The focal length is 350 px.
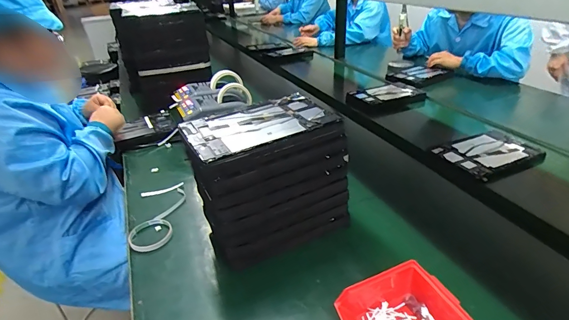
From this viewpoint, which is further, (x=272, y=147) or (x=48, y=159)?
(x=48, y=159)

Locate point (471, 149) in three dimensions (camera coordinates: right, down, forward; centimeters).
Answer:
(45.8, -2.5, 85.0)

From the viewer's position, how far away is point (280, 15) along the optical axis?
8.456 feet

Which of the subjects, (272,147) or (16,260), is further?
(16,260)

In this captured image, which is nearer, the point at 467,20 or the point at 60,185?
the point at 60,185

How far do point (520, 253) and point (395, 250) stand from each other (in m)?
0.28

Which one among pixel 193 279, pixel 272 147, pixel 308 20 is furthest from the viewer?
pixel 308 20

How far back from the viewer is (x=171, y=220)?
742 mm

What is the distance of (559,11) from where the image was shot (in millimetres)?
257

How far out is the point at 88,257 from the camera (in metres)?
0.92

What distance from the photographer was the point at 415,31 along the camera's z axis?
4.991ft

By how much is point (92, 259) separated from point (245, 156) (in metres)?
0.67

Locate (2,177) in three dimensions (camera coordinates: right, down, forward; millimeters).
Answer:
(-637, 40, 782)

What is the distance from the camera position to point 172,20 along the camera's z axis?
1181 millimetres

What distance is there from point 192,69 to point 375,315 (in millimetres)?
1051

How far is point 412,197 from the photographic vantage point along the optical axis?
768 mm

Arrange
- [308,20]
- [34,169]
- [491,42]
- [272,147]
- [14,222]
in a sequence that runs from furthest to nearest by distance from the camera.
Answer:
[308,20], [491,42], [14,222], [34,169], [272,147]

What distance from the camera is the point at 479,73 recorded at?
1.27 meters

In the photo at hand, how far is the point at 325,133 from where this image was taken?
0.56 meters

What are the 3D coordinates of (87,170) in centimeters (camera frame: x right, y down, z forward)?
(-49.8, 2.6, 87.7)

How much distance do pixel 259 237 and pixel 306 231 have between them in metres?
0.09

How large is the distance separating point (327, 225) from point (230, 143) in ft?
0.78

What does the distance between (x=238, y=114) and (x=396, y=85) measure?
2.809 ft
